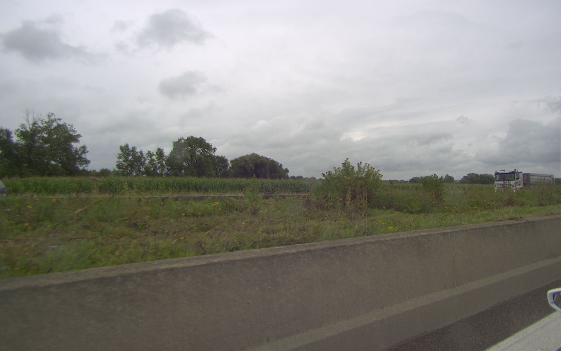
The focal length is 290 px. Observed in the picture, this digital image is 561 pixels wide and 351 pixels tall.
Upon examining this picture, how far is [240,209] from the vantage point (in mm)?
5240

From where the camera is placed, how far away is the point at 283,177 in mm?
41895

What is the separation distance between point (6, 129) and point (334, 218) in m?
94.4

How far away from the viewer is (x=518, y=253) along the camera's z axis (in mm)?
4154

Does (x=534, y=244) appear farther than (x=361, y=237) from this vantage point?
Yes

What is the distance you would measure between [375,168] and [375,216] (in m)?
1.63

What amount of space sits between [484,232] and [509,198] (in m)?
5.40

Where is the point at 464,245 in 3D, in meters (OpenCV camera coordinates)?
(2.20, 0.78, 3.48)

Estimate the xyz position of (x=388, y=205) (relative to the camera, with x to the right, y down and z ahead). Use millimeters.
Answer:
(2262, 561, 6127)

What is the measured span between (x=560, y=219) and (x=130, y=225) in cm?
694

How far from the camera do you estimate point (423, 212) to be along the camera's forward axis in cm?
577

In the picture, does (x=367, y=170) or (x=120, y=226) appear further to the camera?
(x=367, y=170)

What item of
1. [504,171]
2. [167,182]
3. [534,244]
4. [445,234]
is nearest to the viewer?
[445,234]

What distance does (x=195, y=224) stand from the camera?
366 cm

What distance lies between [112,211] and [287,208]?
2851 mm

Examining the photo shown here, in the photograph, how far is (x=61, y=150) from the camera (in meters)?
78.7

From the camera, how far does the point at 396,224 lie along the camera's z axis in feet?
12.9

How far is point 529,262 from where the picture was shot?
4248mm

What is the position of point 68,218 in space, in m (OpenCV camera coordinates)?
(-2.64, 0.48, 3.54)

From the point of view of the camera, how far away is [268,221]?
4.14 m

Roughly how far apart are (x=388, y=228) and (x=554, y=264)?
3.40 metres

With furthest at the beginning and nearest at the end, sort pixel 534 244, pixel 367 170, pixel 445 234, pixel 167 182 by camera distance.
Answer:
pixel 167 182, pixel 367 170, pixel 534 244, pixel 445 234

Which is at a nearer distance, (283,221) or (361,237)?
(361,237)
